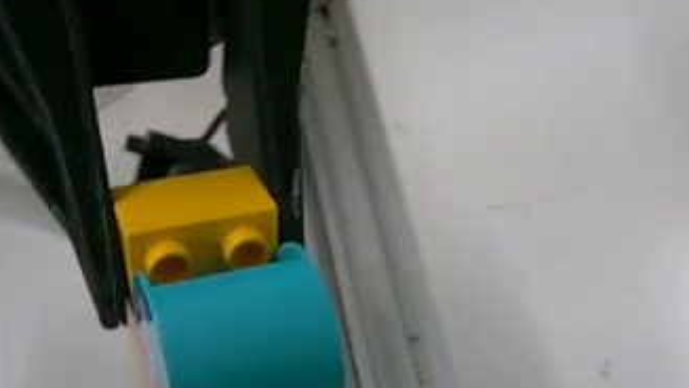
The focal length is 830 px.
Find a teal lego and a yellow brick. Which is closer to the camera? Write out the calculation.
Teal lego: at (245, 363), depth ≈ 14.4 cm
Yellow brick: at (203, 224), depth ≈ 16.5 cm
Depths: 14.4 < 16.5
Answer: teal lego
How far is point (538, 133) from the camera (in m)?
0.52
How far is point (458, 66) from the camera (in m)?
0.59
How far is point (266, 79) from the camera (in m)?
0.17
